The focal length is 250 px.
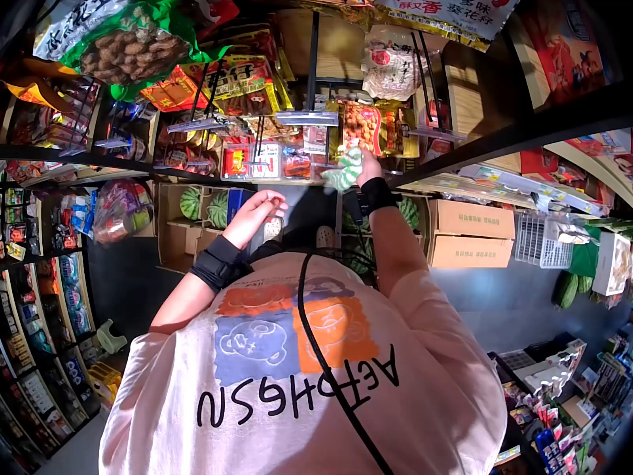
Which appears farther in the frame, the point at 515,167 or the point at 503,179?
the point at 503,179

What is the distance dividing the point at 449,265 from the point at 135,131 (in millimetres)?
1532

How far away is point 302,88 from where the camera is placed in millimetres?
894

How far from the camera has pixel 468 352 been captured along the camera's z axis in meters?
0.18

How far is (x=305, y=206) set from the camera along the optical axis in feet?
4.55

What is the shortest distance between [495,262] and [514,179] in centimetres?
75.7

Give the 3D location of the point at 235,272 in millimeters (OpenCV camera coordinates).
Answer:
(-144, 61, 414)

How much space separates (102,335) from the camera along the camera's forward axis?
130.5 centimetres

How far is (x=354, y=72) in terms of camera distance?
0.62 m

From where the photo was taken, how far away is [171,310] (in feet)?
1.08

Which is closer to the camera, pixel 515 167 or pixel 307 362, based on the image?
pixel 307 362

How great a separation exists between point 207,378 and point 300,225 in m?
1.25

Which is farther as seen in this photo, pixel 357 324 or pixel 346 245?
pixel 346 245

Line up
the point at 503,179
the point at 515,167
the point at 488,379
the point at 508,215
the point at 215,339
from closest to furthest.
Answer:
1. the point at 488,379
2. the point at 215,339
3. the point at 515,167
4. the point at 503,179
5. the point at 508,215

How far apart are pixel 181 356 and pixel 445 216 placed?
1.16 metres

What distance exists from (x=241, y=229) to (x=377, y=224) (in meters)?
0.26

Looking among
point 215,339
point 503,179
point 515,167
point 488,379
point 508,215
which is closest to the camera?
point 488,379

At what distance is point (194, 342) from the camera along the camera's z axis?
210 mm

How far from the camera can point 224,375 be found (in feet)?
0.59

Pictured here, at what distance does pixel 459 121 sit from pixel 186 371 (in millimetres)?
596

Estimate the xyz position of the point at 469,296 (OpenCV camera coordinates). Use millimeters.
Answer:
(1114, 415, 1475)

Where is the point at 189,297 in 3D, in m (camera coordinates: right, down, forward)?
(-0.203, 0.095, 0.346)

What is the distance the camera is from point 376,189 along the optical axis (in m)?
0.50
